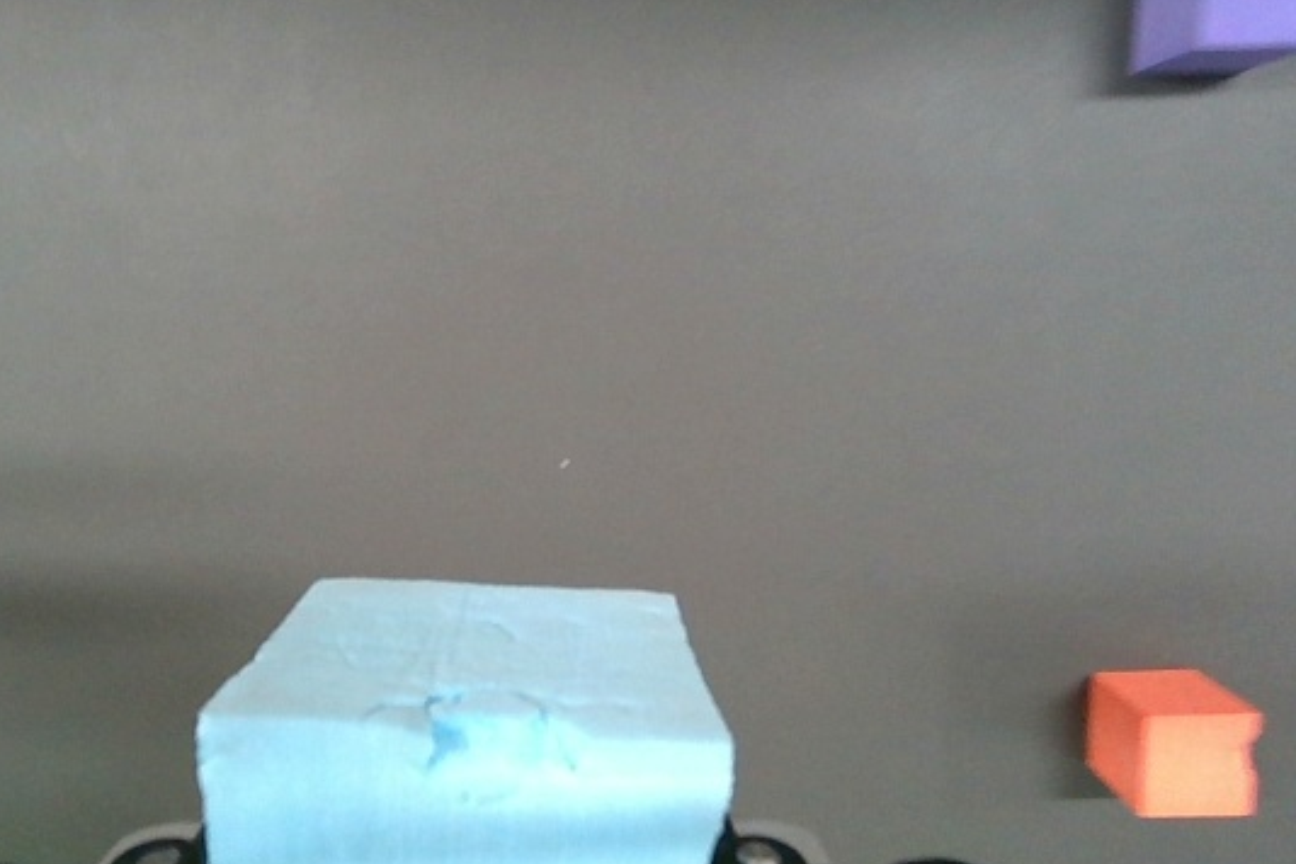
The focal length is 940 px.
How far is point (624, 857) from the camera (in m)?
0.101
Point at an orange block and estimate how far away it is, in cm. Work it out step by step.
Position in the image: (1168, 739)
Edges: (1175, 671), (1175, 816)
Span in pixels = 816 - 671 = 145 px
Actual span: about 8.6 cm
Depth = focal length * actual span / span in pixels = 940 * 8.6 / 145 = 55.8 cm
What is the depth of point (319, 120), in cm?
55.2
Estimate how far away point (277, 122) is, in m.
0.554
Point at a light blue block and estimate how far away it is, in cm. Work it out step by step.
Position in the image: (467, 782)
Edges: (205, 805), (729, 805)
Span in pixels = 729 - 205 = 524 px
Actual span: about 5.7 cm
Depth = focal length * actual span / span in pixels = 940 * 5.7 / 524 = 10.2 cm
